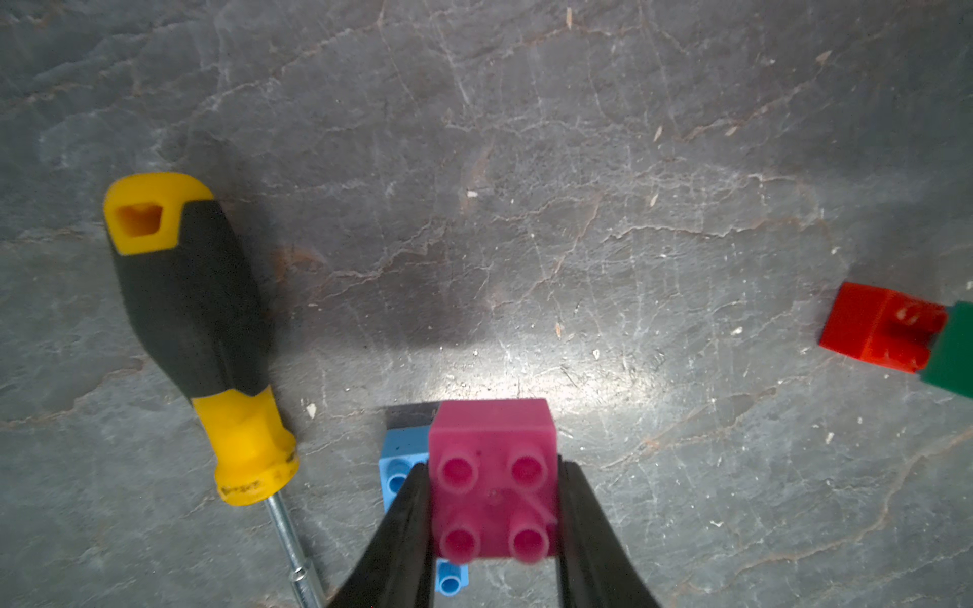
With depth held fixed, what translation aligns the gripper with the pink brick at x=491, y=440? 0.0 cm right, then 2.2 cm up
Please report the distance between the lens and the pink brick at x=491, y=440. about 8.2 cm
